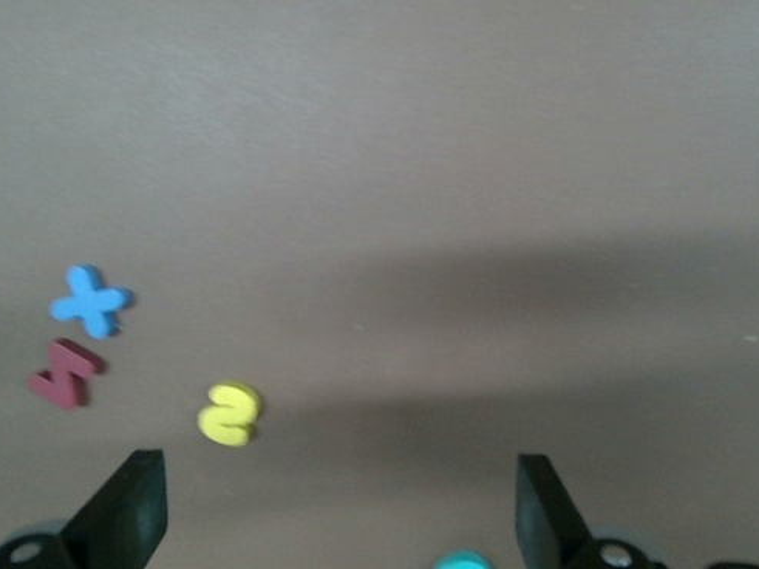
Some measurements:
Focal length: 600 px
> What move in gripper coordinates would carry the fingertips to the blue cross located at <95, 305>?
Left by 0.107 metres, up by 0.028 metres and forward by 0.083 metres
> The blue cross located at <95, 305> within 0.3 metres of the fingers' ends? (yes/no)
Yes
